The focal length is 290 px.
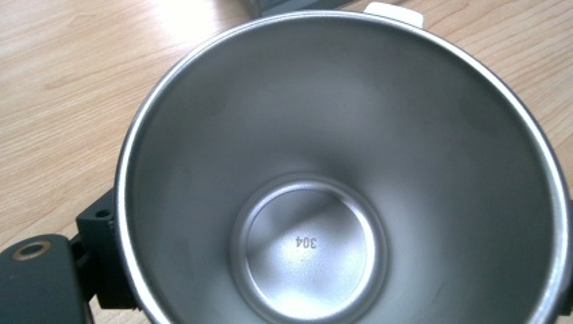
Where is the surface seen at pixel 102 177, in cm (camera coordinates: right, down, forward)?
(-10.7, 0.9, 16.9)

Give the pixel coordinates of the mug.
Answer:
(311, 203)

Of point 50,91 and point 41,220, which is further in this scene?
point 50,91

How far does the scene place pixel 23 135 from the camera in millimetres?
183

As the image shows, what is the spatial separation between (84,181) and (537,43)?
317mm

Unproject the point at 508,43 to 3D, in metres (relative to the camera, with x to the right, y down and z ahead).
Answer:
(0.162, -0.086, 0.212)

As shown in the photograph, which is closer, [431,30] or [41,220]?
[41,220]

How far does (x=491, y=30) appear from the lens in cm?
21.8

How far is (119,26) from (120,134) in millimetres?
103

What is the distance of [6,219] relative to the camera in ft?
0.52

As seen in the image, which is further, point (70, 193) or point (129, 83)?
point (129, 83)

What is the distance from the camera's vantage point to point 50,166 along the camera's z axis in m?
0.17

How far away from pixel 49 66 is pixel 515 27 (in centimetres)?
34.5

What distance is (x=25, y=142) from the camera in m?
0.18

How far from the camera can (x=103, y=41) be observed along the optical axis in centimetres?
21.9

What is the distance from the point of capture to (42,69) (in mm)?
208

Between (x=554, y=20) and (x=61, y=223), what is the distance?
360 millimetres

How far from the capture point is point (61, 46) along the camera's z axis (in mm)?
218
